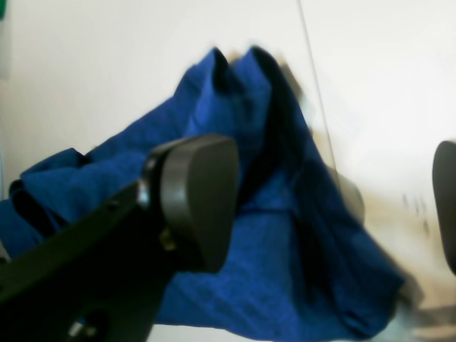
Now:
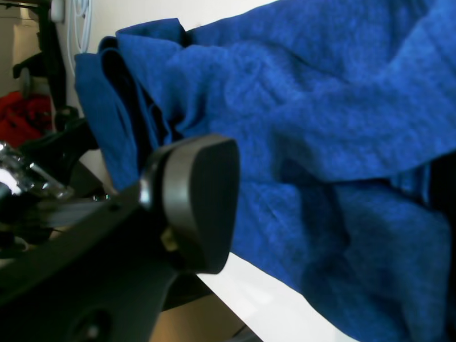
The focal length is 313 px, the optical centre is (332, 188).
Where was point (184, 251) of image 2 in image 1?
on the gripper
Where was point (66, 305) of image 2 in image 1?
on the gripper
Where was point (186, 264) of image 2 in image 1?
on the gripper
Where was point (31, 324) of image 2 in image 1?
on the gripper
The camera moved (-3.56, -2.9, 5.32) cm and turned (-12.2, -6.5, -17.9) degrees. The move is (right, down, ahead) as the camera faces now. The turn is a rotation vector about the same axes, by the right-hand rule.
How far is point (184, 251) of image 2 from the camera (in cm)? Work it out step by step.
Same point in image 1: it moves with the camera, so can't triangulate
Depth: about 7.9 cm
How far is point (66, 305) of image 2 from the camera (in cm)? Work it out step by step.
Same point in image 1: it moves with the camera, so can't triangulate
Depth: about 5.4 cm
